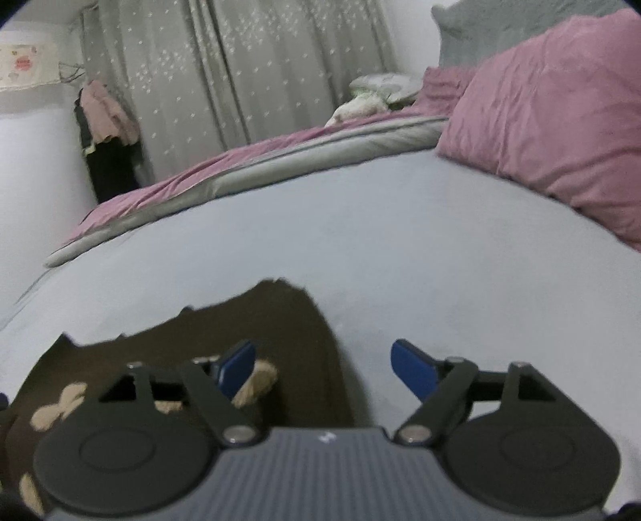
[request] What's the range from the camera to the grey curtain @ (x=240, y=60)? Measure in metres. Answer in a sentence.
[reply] The distance between the camera and the grey curtain @ (x=240, y=60) comes out to 1.71 m.
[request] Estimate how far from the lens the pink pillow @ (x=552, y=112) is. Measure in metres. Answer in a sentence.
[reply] The distance between the camera and the pink pillow @ (x=552, y=112) comes out to 0.29 m.
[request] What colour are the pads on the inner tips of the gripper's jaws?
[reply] The pads on the gripper's jaws are blue.
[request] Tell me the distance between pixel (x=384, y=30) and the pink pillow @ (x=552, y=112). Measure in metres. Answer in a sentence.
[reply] The pink pillow @ (x=552, y=112) lies at a distance from pixel (x=384, y=30) of about 2.23 m.
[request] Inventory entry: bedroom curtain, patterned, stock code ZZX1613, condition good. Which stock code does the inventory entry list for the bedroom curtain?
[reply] The stock code listed for the curtain is ZZX1613.
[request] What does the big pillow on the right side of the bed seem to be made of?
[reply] It seems to be made of soft woven fabric.
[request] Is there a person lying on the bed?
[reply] No, nobody is lying on the bed.
